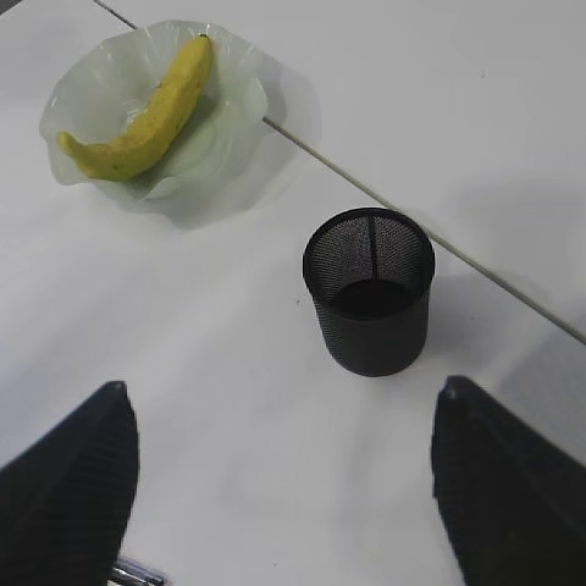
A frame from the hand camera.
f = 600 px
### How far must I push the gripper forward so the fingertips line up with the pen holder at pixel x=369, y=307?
31.3 centimeters

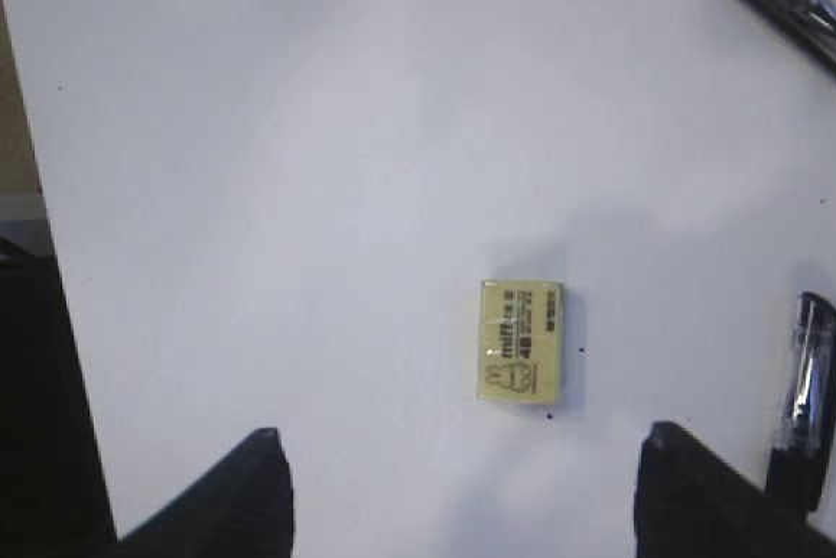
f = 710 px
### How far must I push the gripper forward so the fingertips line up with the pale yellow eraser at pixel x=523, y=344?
6.3 centimeters

